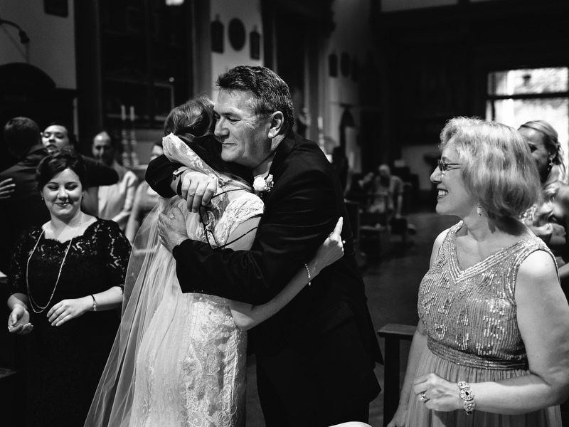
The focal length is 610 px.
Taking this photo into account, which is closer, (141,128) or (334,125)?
(141,128)

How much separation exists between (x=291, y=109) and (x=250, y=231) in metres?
0.40

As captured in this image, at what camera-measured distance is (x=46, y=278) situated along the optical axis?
2.48 m

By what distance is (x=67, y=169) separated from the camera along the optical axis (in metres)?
2.56

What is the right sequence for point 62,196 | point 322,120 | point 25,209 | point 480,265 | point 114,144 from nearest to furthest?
point 480,265 < point 62,196 < point 25,209 < point 114,144 < point 322,120

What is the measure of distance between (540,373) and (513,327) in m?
0.12

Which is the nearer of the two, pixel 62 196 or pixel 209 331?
pixel 209 331

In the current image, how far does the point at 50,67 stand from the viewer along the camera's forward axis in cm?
716

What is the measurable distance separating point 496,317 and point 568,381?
0.22 metres

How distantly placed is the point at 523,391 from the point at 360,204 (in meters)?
8.22

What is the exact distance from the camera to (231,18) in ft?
35.6

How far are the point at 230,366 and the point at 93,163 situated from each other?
2.59 metres

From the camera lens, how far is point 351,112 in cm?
1509

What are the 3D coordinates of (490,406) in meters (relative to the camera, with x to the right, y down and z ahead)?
(0.49, 0.46, 1.44)

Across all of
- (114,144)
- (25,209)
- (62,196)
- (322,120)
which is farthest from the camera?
(322,120)

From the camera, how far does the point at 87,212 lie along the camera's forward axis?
12.9 ft

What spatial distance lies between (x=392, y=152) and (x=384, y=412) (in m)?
14.9

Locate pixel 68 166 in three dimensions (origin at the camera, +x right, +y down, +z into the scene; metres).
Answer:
(-0.91, -0.20, 2.58)

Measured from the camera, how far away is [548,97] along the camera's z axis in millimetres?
14988

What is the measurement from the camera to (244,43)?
1117 cm

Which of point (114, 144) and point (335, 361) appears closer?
point (335, 361)

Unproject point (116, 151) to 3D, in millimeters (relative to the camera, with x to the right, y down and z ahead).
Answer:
(-2251, -824, 8151)

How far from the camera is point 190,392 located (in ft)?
5.66
